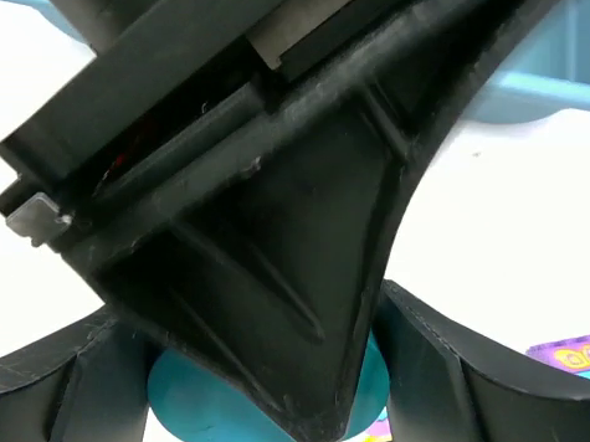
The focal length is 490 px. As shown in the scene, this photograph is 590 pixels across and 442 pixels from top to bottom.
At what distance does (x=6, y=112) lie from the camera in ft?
1.421

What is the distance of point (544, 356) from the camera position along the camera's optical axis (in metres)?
0.353

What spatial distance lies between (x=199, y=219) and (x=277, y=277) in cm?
2.1

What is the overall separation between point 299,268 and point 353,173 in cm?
2.2

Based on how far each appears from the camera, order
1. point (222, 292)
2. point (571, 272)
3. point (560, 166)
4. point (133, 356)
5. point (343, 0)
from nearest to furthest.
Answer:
point (343, 0) → point (222, 292) → point (133, 356) → point (571, 272) → point (560, 166)

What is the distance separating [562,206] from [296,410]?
1.300 ft

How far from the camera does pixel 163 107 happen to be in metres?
0.073

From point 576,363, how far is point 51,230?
375mm

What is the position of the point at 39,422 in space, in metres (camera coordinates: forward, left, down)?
(0.069, 0.037, 0.029)

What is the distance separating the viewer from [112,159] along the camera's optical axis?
77 millimetres

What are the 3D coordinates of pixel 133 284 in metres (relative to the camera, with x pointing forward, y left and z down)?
(0.086, 0.029, 0.011)

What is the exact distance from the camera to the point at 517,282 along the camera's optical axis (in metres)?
0.401

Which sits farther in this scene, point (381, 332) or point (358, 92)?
point (381, 332)

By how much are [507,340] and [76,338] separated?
363 millimetres

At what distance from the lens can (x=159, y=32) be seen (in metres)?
0.065

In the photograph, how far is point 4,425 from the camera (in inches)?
2.35

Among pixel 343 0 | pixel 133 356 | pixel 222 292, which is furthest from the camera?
pixel 133 356

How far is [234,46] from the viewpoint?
0.223 ft

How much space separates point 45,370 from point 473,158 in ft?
1.380

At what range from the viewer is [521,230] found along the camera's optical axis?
41.8 cm

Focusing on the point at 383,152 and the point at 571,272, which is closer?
the point at 383,152

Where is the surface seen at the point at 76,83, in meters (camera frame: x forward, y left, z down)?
(0.067, 0.031, -0.019)

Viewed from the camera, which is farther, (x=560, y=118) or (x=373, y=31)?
(x=560, y=118)
